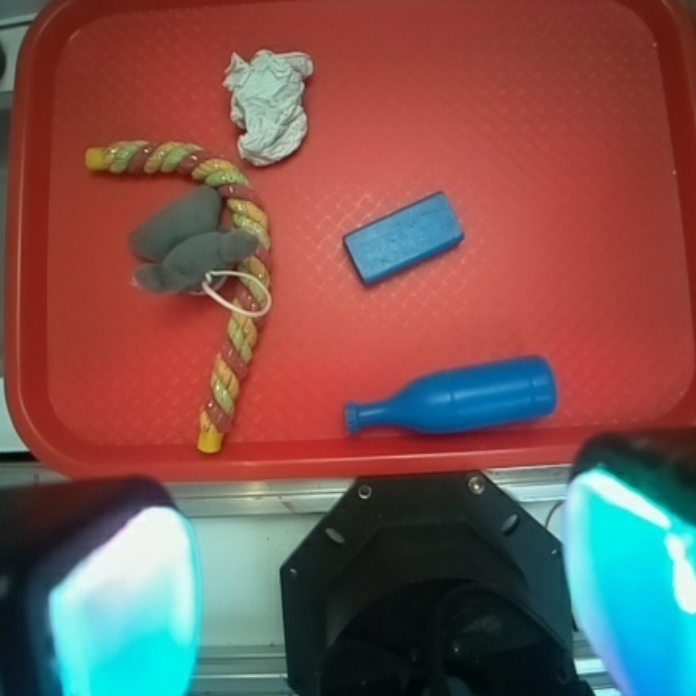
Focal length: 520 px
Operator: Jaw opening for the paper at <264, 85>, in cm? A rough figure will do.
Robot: 4 cm
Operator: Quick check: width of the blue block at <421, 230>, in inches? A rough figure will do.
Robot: 1 in
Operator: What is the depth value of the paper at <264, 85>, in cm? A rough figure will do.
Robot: 28 cm
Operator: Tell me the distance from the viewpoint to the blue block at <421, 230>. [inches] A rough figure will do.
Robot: 11 in
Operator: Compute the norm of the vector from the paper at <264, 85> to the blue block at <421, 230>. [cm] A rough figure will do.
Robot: 12 cm
